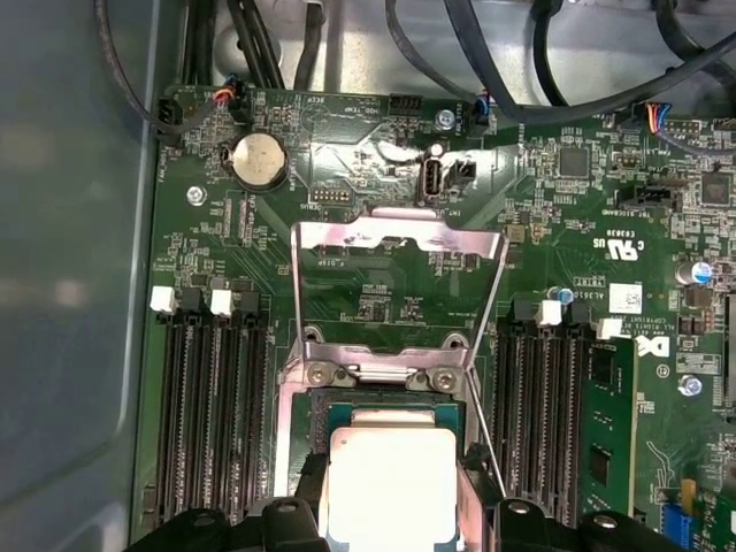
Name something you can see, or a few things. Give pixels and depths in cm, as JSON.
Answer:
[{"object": "memory stick", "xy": [603, 426], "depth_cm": 15.9}, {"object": "cpu", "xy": [391, 478], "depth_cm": 15.0}]

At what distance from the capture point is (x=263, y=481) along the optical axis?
0.562 ft

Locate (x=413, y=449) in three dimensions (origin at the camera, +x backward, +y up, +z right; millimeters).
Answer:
(-151, -55, 16)

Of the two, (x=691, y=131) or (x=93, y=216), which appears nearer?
(x=93, y=216)

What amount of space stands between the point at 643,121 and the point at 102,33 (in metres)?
0.188

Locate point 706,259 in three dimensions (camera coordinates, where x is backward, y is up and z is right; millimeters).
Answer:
(-181, 9, 137)

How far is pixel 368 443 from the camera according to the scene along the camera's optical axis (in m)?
0.152

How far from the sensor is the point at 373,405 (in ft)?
0.520

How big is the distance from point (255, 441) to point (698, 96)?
0.236 metres

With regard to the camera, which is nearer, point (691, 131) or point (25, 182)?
point (25, 182)

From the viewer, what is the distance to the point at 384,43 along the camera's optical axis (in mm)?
197

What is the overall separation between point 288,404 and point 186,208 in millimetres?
85

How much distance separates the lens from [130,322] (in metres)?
0.167

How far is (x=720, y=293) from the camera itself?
0.593ft

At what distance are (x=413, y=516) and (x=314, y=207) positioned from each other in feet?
0.382

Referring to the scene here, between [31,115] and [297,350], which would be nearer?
[31,115]

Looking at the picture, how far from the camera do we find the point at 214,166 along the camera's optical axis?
0.178 meters

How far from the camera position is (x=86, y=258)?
14.0 centimetres
